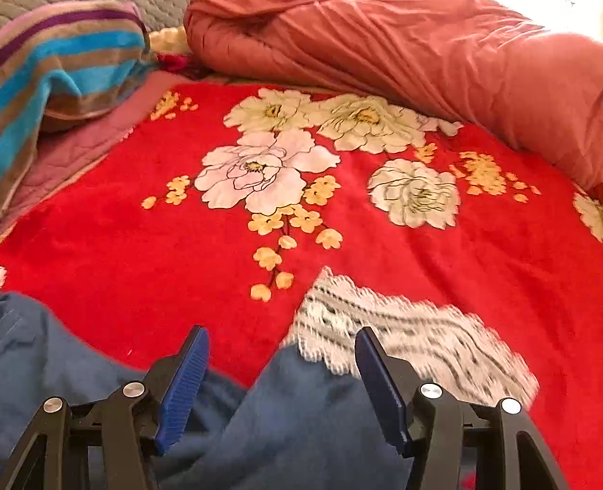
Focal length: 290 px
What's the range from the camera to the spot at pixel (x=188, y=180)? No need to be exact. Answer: It's 0.32 meters away.
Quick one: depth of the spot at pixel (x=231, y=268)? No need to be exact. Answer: It's about 0.24 meters away.
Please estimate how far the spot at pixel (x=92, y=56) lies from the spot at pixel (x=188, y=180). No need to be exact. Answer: I get 0.38 meters.
